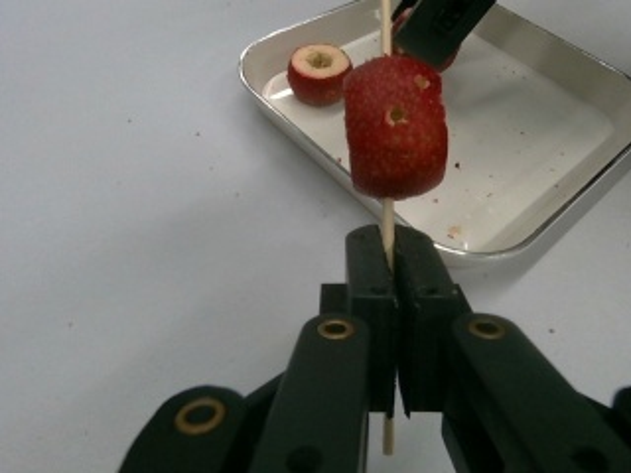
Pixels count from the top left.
Which is nearer in depth, point <192, 227> or point <235, 71>? Return JSON. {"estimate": "point <192, 227>"}
Estimate depth: point <493, 182>. [millimetres] Return JSON. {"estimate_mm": 176}
Please identify which of point <277, 267> and point <367, 129> is nearest the camera. Return JSON. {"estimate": "point <367, 129>"}
Is it the case that point <560, 347> is closer to the camera than point <73, 58>? Return JSON. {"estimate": true}
